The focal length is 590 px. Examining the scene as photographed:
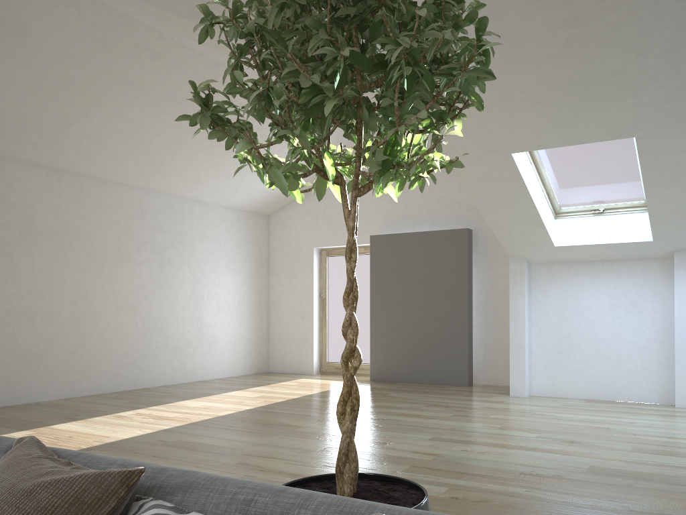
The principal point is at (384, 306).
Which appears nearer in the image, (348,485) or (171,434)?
(348,485)

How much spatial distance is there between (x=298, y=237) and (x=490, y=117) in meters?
5.76

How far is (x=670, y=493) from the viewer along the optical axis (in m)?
3.37

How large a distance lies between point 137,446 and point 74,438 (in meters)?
0.72

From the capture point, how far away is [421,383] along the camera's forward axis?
8.72 meters

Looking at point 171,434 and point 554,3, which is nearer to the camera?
point 554,3

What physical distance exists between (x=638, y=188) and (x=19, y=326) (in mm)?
6984

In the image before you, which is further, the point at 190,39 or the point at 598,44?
the point at 190,39

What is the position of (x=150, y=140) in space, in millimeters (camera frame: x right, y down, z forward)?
(-2841, -2020, 7226)

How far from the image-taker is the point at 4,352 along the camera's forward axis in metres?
6.61

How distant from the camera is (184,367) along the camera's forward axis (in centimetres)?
887

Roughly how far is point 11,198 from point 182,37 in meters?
2.89

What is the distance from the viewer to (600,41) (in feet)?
13.4

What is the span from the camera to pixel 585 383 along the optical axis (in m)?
7.13

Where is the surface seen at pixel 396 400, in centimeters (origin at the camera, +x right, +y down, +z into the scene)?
(14, 111, 702)

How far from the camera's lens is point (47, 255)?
23.1 feet

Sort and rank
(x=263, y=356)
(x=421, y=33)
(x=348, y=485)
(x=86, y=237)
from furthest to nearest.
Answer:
(x=263, y=356) → (x=86, y=237) → (x=348, y=485) → (x=421, y=33)

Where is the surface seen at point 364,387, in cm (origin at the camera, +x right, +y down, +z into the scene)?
(-28, 112, 833)

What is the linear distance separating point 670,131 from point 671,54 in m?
0.84

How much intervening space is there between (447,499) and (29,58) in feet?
17.4

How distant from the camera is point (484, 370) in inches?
340

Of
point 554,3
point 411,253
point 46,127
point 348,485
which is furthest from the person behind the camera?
point 411,253

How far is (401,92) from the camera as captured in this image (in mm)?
1540
